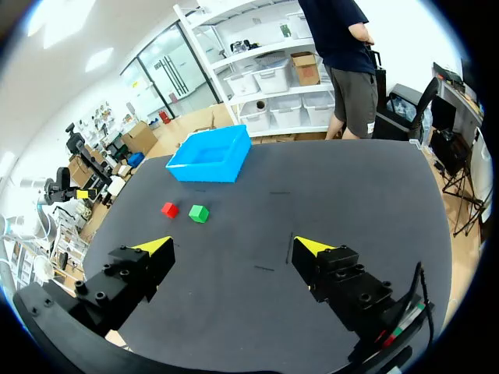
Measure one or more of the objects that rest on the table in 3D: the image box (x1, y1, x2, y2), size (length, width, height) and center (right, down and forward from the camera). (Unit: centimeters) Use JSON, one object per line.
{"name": "green cube", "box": [189, 205, 209, 224], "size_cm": [3.3, 2.9, 2.7], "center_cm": [-11.3, 6.6, 36.3]}

